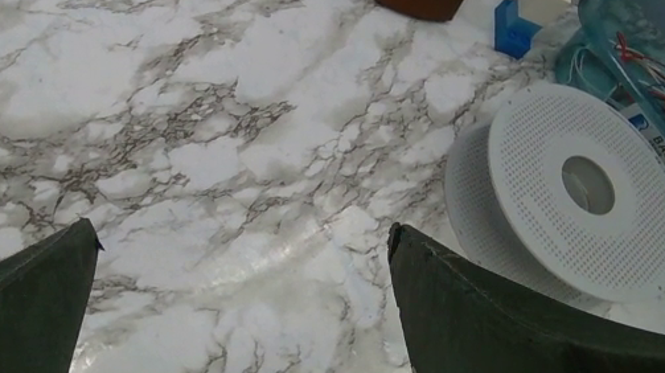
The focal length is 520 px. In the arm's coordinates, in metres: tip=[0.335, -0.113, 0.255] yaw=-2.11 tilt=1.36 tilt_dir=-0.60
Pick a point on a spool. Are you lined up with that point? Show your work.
Spool: at (563, 201)
Going straight down, the gripper lands at: (159, 352)
Gap right in the picture ≈ 0.310 m
Gap up in the picture ≈ 0.119 m
Picture right, in the arm's axes = (cos(yaw), sin(yaw)) = (cos(-2.11), sin(-2.11)) = (-0.513, -0.858)
Picture up, in the arm's axes = (-sin(yaw), cos(yaw)) = (0.858, -0.513)
Move = gap right · picture right + gap up · picture up = 0.310 · (-0.513, -0.858) + 0.119 · (0.858, -0.513) = (-0.057, -0.327) m
New position = tip + move = (0.335, -0.113) + (-0.057, -0.327) = (0.278, -0.440) m
Distance to move = √((-0.057)² + (-0.327)²) = 0.332 m
Lined up (within 0.02 m)? 0.332 ≥ 0.02, so no
